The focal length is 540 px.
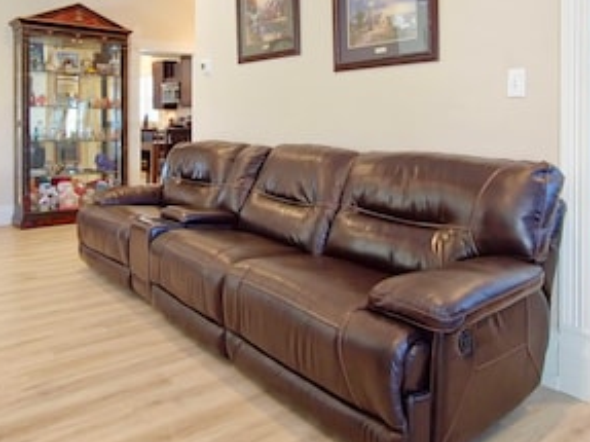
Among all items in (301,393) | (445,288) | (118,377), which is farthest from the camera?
(118,377)

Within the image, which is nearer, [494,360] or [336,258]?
[494,360]

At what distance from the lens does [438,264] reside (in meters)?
2.13

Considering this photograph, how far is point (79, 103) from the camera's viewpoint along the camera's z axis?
5.72m

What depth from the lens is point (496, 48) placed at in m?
2.38

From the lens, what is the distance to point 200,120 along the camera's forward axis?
4.59m

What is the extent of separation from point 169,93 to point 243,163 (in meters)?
5.85

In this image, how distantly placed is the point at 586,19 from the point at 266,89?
2.24 metres

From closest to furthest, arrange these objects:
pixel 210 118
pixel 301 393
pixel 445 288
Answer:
pixel 445 288
pixel 301 393
pixel 210 118

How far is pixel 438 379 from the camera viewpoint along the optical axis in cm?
170

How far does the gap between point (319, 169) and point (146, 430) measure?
56.9 inches

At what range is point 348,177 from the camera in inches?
107

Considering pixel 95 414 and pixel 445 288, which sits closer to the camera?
pixel 445 288

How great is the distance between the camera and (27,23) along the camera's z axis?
16.7 feet

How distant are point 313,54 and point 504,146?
1.45 meters

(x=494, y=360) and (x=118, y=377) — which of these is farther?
(x=118, y=377)

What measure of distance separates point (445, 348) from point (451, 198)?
29.5 inches

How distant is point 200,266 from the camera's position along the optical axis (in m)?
2.55

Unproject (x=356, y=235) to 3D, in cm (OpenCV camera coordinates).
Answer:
(27, 4, 248)

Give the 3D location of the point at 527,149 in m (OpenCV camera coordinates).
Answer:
(1.00, -0.33, 2.34)

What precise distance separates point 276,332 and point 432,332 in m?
0.65

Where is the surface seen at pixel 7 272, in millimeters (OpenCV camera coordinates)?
(-2069, 336, 3948)

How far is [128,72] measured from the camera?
600cm
